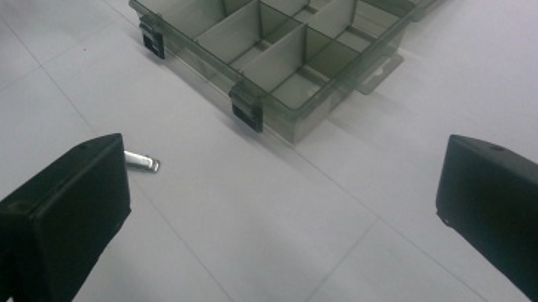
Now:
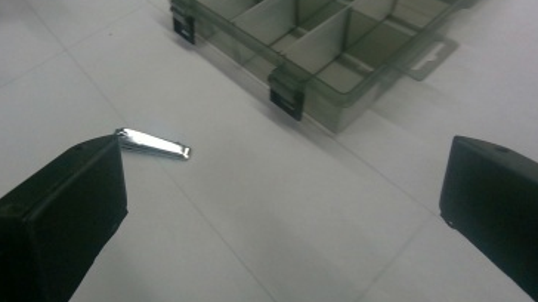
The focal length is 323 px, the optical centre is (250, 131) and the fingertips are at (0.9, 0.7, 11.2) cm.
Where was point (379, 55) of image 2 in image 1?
[333, 69]
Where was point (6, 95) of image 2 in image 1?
out of view
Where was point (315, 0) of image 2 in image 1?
[276, 16]
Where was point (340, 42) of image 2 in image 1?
[300, 55]
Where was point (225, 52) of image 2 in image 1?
[193, 67]
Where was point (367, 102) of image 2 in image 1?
[322, 113]
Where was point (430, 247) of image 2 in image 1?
[375, 249]
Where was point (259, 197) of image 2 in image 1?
[222, 206]
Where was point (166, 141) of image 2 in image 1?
[136, 154]
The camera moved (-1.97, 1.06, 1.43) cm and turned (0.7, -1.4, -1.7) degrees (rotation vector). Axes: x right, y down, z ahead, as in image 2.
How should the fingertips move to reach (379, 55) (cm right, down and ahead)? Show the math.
Same point in image 1: (333, 69)
Lens distortion: small
Corrected for the turn = (333, 69) rotated by (-0.7, 1.4, 1.7) degrees = (343, 75)
Disparity in x = 343 - 379 = -36 px
Pixels from centre = 343 - 250 = 93 px
Depth = (focal length · move right - pixels from centre · move ahead) / disparity = (323 · (-1.97) - 93 · 1.43) / (-36) = (-636.31 - 132.99) / (-36) = -769.3 / (-36) = 21.4 cm
Right of the camera = (x - centre x) · depth / focal length = (379 - 250) · 21.4 / 323 = 8.5 cm
Down from the camera = (y - centre y) · depth / focal length = (55 - 131) · 21.4 / 323 = -5.0 cm
From the fingertips = (right, down, depth) - fingertips = (8.5, -5.0, 21.4) - (0.9, 0.7, 11.2) = (7.6, -5.7, 10.2) cm
Would closing now pinch that exact spot? no
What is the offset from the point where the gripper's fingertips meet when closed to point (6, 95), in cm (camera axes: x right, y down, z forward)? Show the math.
Same point in image 1: out of view, so can't triangulate
Depth ≈ 27.0 cm
Right of the camera ≈ -20.7 cm
Down from the camera ≈ -3.0 cm
From the fingertips = (right, down, depth) - fingertips = (-20.7, -3.0, 27.0) - (0.9, 0.7, 11.2) = (-21.6, -3.7, 15.8) cm
Would closing now pinch that exact spot? no
